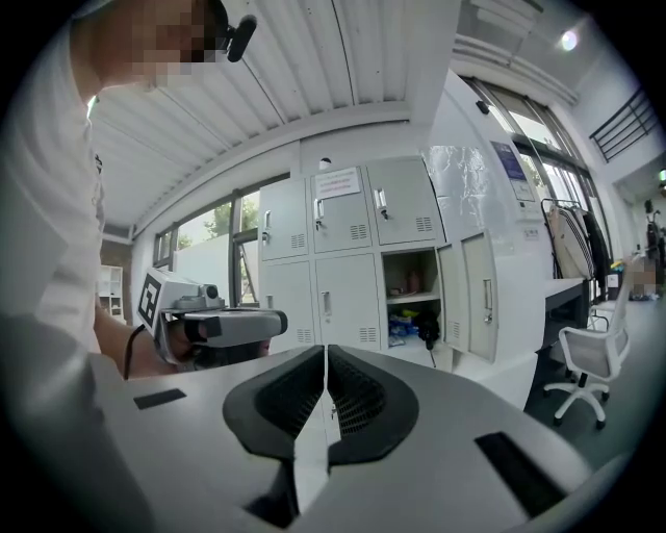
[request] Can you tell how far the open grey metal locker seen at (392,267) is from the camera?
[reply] approximately 1.019 m
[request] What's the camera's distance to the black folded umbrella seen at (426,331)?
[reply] approximately 0.650 m
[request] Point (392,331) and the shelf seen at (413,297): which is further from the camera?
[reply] point (392,331)
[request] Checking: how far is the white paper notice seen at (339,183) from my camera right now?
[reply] approximately 0.734 m
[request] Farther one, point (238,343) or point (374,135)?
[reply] point (374,135)
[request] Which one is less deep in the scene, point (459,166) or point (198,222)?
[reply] point (459,166)
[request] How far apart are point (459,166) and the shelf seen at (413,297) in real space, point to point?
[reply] approximately 0.780 m
